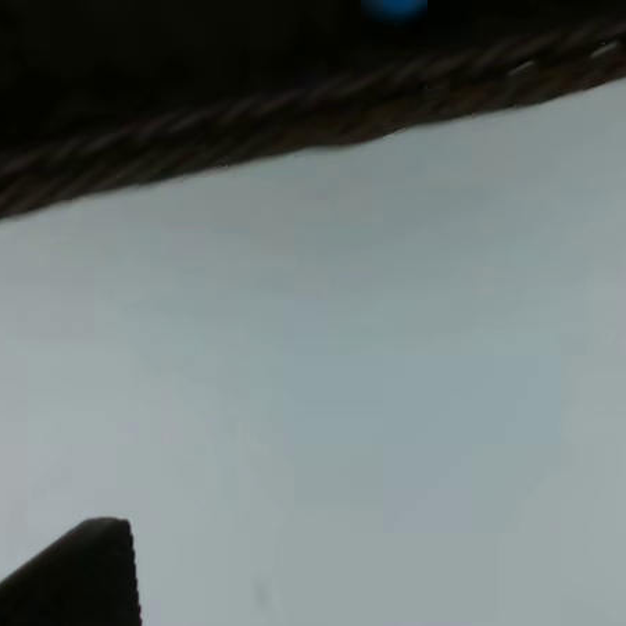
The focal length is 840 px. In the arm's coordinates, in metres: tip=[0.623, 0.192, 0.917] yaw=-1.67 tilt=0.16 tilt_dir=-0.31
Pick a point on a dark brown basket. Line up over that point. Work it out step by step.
Dark brown basket: at (75, 97)
Where the gripper would land: (379, 294)
Gap right in the image: about -0.099 m
Gap up in the image: about 0.069 m
Image right, in the arm's axes = (cos(yaw), sin(yaw)) = (cos(-1.67), sin(-1.67)) = (-0.099, -0.995)
Image up, in the arm's axes = (-sin(yaw), cos(yaw)) = (0.995, -0.099)
Move = gap right * image right + gap up * image up = -0.099 * (-0.099, -0.995) + 0.069 * (0.995, -0.099) = (0.078, 0.092) m
New position = tip + move = (0.623, 0.192) + (0.078, 0.092) = (0.701, 0.284) m
Distance to move = sqrt(0.078^2 + 0.092^2) = 0.121 m
Lined up before moving (within 0.02 m)? 0.121 >= 0.02, so no
